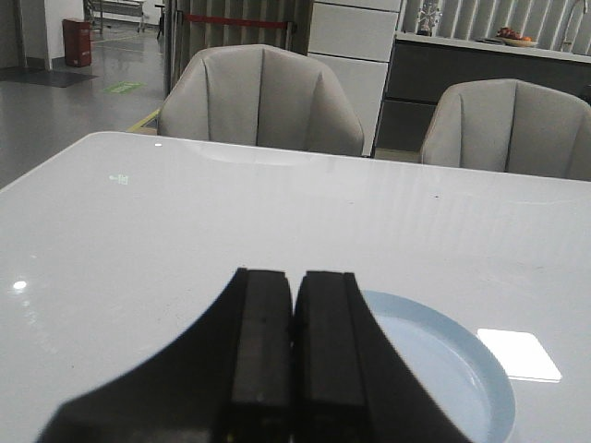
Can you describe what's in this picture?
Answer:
A dark gripper reaches over a glossy white table with a pale blue round item and a white square on it, with padded grey chairs behind.
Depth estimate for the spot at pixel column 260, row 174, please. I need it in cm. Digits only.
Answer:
75.6
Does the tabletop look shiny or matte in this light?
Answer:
Shiny, with bright reflections
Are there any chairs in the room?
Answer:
Yes, padded grey ones
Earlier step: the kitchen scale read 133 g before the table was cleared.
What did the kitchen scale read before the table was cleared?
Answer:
133 g
